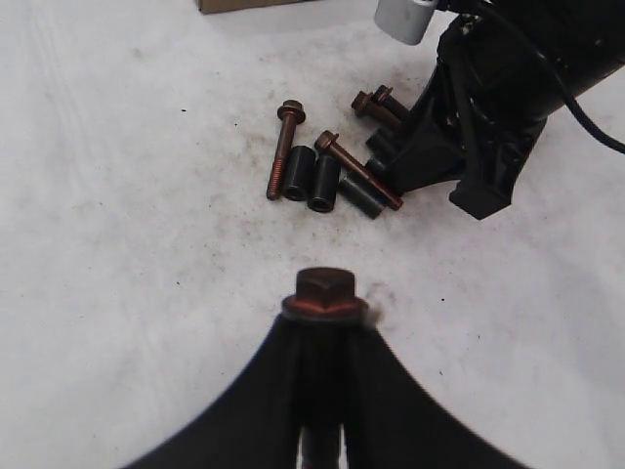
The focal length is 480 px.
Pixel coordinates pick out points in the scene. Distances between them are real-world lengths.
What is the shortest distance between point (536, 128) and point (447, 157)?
0.155ft

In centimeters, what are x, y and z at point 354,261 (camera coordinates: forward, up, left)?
(31.0, -3.1, -2.7)

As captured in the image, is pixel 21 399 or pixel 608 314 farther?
pixel 608 314

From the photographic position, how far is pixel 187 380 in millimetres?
251

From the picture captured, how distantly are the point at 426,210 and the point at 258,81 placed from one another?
0.506 ft

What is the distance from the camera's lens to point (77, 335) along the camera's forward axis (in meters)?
0.25

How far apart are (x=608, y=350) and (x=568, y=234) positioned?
8.6 centimetres

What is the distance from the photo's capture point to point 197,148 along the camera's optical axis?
0.32 meters

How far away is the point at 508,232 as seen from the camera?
355 mm

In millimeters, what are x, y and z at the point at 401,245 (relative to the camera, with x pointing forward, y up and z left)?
(325, -22, -60)

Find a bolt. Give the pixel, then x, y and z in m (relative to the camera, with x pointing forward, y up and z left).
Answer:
(329, 292), at (0.104, -0.017, -0.003)

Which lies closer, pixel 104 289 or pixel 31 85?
pixel 104 289

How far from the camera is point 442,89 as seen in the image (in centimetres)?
27.3

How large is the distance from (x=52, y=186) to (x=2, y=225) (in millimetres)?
33

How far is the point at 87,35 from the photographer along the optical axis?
1.089 ft

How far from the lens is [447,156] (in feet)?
0.90

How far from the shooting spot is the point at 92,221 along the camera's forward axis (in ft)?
0.90

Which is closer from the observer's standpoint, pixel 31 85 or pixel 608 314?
pixel 31 85
